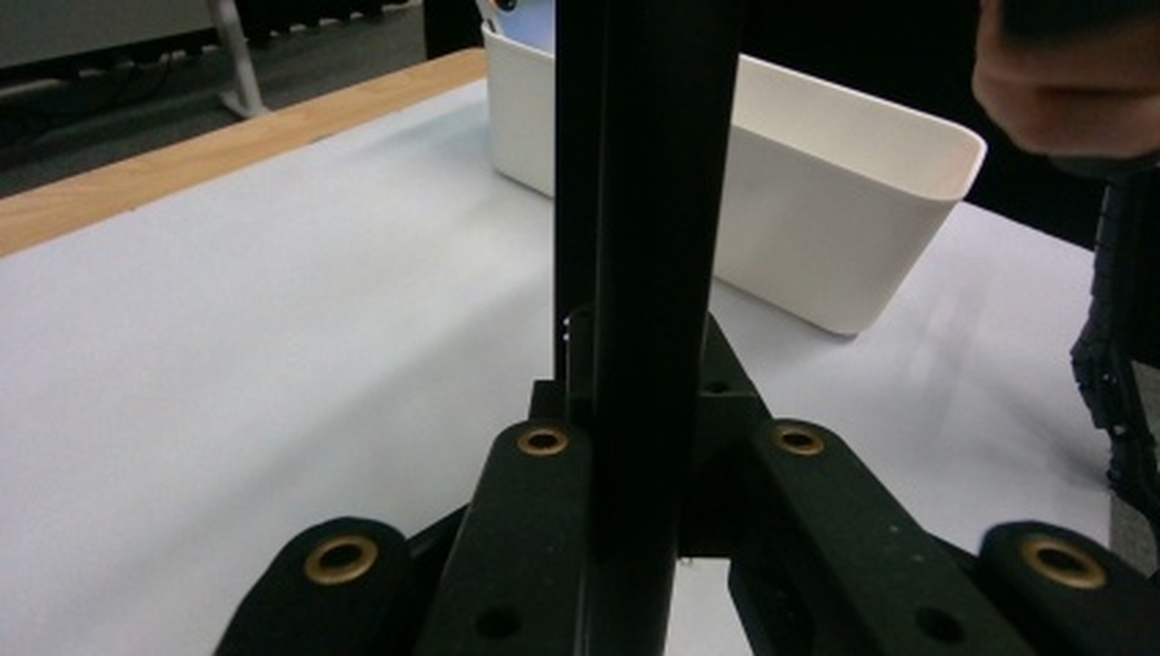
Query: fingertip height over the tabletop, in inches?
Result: 5.3 inches
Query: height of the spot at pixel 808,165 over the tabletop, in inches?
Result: 3.6 inches
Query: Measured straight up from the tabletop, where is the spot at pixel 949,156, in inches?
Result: 3.3 inches
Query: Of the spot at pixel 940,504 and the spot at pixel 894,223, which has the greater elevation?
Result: the spot at pixel 894,223
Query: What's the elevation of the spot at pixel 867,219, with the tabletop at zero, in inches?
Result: 3.0 inches
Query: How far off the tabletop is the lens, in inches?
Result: 8.5 inches
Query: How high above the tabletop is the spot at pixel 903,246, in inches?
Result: 2.7 inches
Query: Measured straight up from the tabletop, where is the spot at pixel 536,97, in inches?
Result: 2.8 inches
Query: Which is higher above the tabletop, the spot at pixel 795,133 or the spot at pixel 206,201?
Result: the spot at pixel 795,133
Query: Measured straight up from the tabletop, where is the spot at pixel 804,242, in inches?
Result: 2.0 inches
